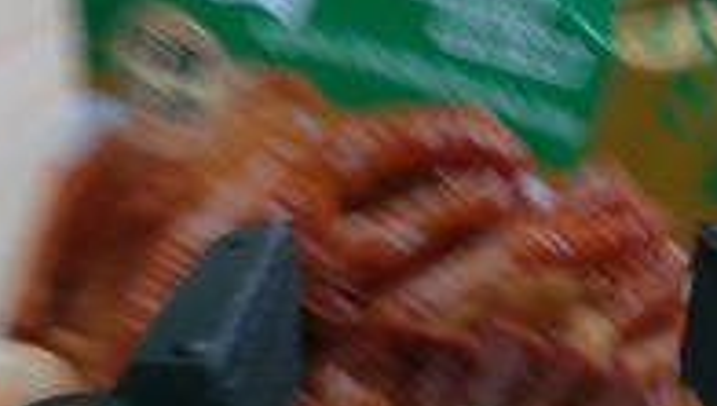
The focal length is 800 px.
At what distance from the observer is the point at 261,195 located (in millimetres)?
168

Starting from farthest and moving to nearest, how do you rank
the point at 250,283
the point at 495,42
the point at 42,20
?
the point at 42,20 → the point at 495,42 → the point at 250,283

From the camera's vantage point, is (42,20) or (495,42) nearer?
(495,42)

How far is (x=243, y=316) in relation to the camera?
0.079 meters

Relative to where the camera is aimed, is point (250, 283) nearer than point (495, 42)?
Yes

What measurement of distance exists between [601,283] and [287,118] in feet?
0.251

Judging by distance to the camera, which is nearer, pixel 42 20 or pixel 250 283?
pixel 250 283

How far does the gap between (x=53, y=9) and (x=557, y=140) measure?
0.240 metres

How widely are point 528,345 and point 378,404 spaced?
0.035 meters

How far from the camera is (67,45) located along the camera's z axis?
12.50 inches

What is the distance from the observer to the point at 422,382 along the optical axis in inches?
6.69

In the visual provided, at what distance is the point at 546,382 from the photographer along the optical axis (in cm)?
16.7

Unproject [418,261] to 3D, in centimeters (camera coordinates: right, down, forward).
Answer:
(1.3, 1.2, 16.8)

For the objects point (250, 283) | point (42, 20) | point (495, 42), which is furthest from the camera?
point (42, 20)

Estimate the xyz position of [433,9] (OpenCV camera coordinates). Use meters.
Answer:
(0.016, -0.042, 0.172)

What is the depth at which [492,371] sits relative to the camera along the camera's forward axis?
6.58 inches

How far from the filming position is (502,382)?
168 millimetres

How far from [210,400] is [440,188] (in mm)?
105

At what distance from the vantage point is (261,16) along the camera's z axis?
0.175 m

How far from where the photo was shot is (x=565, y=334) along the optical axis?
0.542 feet

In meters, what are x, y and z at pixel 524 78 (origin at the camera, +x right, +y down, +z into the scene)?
(0.037, -0.027, 0.173)

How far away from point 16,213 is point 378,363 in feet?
0.481

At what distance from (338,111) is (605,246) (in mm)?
65
